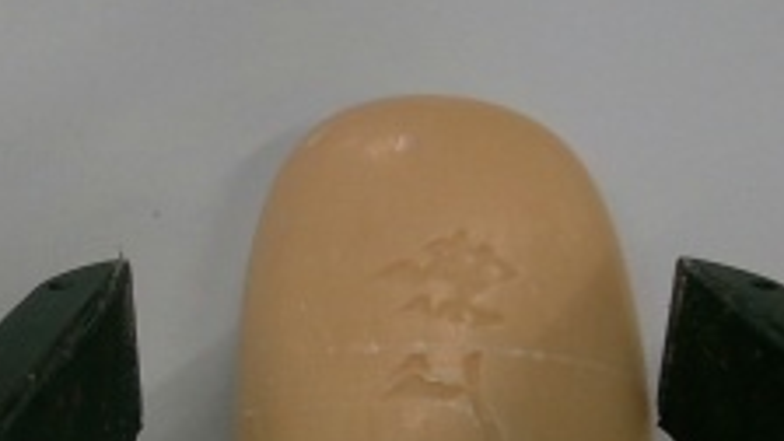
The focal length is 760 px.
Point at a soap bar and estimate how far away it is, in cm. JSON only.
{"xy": [442, 425], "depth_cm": 9.4}
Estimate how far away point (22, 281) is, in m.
0.13
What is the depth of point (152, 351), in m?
0.12
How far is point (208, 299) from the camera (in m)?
0.13
